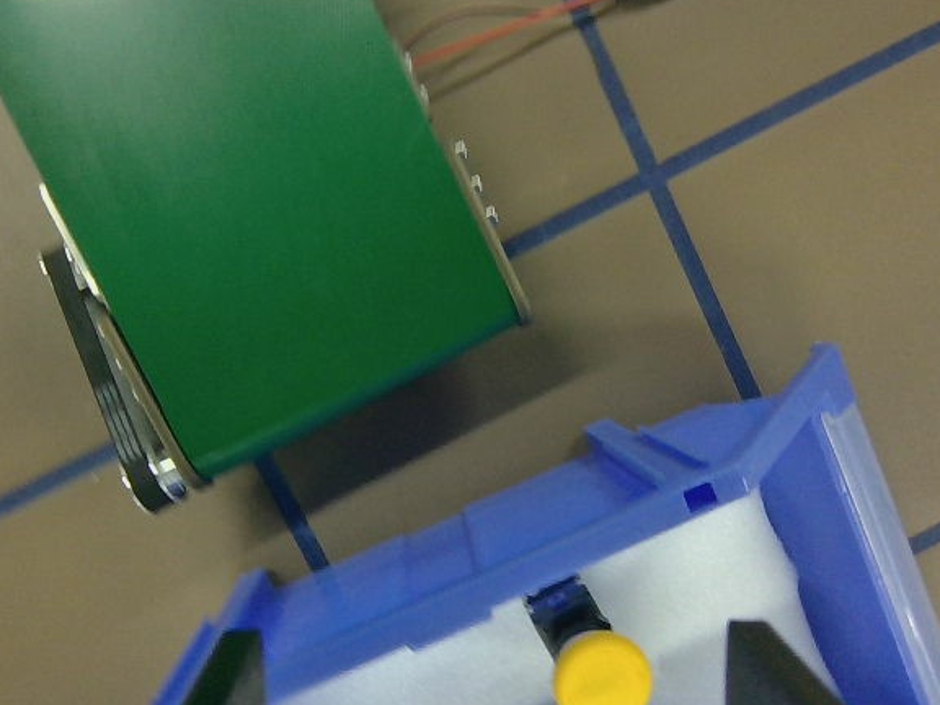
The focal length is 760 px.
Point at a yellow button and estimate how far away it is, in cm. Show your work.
Location: (603, 673)
Edges: (554, 681), (651, 681)
Span in pixels = 651 - 554 = 97 px
Physical span ≈ 3.9 cm
Depth = focal length × physical span / span in pixels = 760 × 3.9 / 97 = 30.6 cm
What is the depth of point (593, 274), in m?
0.381
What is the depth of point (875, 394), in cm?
39.1
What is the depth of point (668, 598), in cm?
36.9
